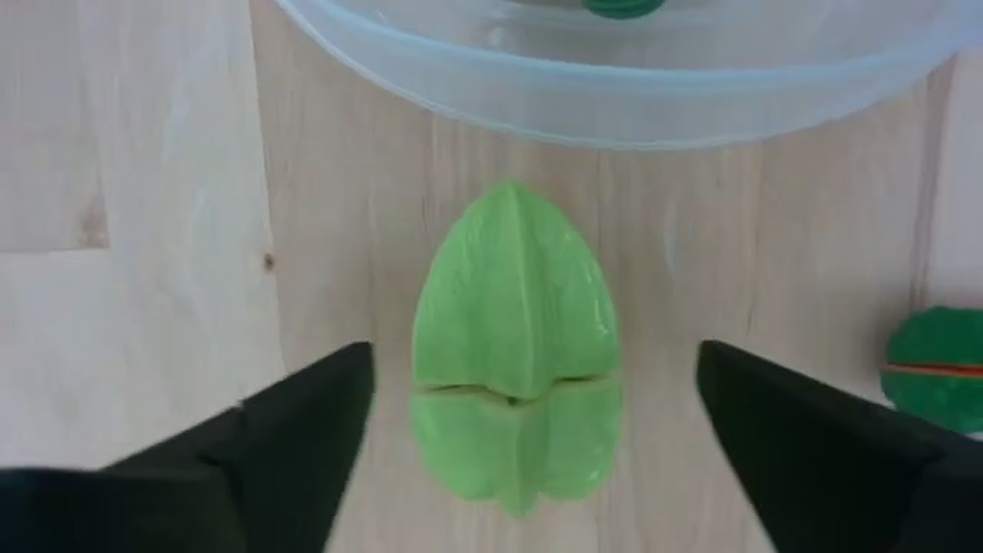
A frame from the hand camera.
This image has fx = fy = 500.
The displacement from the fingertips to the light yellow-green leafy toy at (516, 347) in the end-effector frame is 0.5 cm to the left, 0.5 cm up and 0.0 cm forward.
